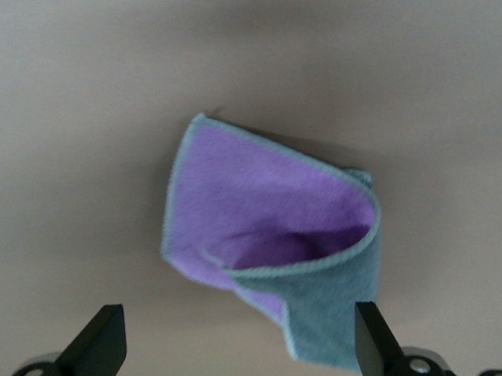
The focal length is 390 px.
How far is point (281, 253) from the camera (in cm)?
25.6
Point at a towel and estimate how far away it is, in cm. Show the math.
Position in the image: (275, 226)
Edge pixels: (166, 208), (377, 282)
Size in the image = √((377 - 166)² + (282 - 208)²) = 224 px
Real size ≈ 14.2 cm
Depth = focal length · real size / size in the image = 390 · 14.2 / 224 = 24.7 cm
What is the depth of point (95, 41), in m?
0.216
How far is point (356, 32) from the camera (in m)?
0.206
